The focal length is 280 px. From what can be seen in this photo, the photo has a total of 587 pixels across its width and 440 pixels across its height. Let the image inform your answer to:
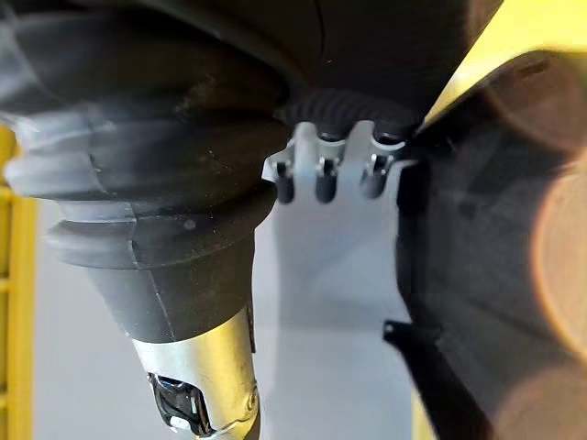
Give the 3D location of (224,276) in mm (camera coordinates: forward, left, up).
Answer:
(67, 15, -11)

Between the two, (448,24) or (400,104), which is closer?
(448,24)

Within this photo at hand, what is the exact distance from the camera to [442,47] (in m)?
0.08

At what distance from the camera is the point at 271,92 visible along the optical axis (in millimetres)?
75

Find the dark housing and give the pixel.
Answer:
[486,228]

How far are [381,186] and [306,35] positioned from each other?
15.4 cm

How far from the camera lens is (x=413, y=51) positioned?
3.21 inches

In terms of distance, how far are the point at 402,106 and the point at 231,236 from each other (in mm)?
98

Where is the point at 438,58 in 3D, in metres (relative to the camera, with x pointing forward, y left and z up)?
(0.083, -0.045, 0.052)

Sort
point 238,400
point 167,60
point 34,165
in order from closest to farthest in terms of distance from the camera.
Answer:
point 167,60, point 34,165, point 238,400

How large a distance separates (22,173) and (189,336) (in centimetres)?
5.6

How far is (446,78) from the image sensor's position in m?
0.10

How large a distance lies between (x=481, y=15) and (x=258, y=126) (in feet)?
0.21

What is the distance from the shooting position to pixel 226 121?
0.06 meters

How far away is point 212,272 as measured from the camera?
64 mm

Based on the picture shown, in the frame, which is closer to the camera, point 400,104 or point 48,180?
point 48,180

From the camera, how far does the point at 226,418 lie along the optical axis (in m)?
0.09

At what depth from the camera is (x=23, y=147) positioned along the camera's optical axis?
0.07m
